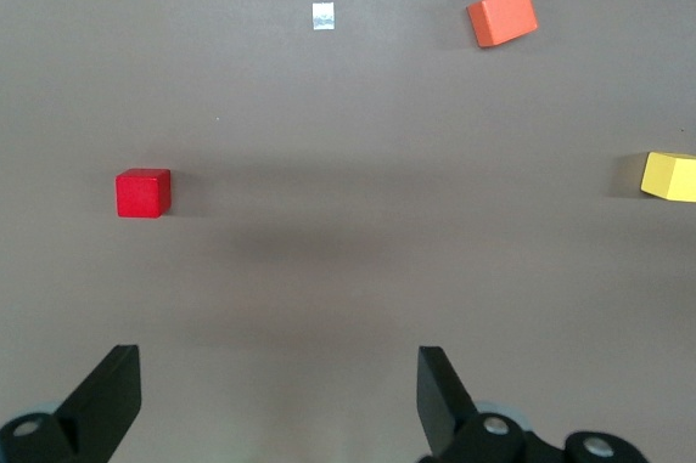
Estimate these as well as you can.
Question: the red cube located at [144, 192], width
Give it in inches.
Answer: 2.4 inches.

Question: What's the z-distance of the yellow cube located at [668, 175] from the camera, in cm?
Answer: 54.3 centimetres.

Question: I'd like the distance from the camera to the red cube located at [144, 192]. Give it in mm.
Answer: 536 millimetres.

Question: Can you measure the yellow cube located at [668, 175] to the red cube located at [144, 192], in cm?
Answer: 60.6 centimetres.

